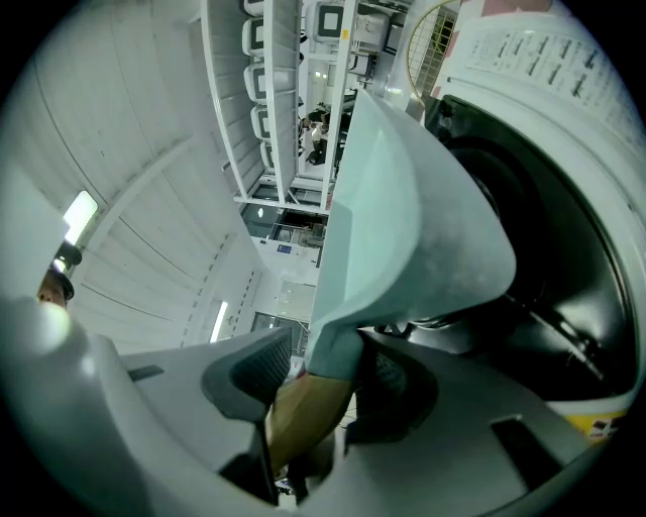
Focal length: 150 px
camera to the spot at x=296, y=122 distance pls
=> 4.1 ft
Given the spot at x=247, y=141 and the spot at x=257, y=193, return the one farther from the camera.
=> the spot at x=257, y=193
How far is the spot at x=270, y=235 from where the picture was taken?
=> 15.6 ft
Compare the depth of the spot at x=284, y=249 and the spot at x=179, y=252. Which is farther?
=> the spot at x=284, y=249
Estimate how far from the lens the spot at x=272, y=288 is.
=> 13.2 ft
